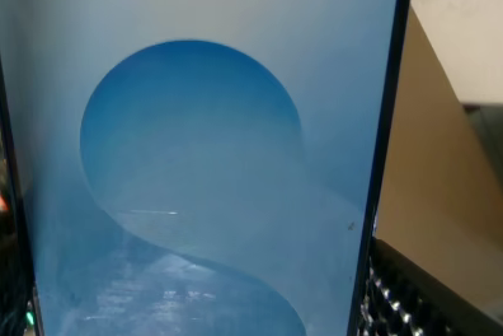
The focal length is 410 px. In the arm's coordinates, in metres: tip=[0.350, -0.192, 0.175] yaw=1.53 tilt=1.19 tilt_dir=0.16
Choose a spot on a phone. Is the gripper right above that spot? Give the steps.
Phone: at (193, 4)
Going straight down, the gripper lands at: (194, 260)
Error right in the picture ~ 0.023 m
Error up in the picture ~ 0.021 m
Picture right, in the arm's axes = (cos(yaw), sin(yaw)) = (cos(1.53), sin(1.53)) = (0.041, 0.999)
Picture up, in the arm's axes = (-sin(yaw), cos(yaw)) = (-0.999, 0.041)
Move = error right * picture right + error up * picture up = 0.023 * (0.041, 0.999) + 0.021 * (-0.999, 0.041) = (-0.020, 0.024) m
Target = tip + move = (0.350, -0.192) + (-0.020, 0.024) = (0.330, -0.168) m
Length of the move = sqrt((-0.020)**2 + 0.024**2) = 0.031 m
Lined up (within 0.02 m)? 0.031 >= 0.02, so no
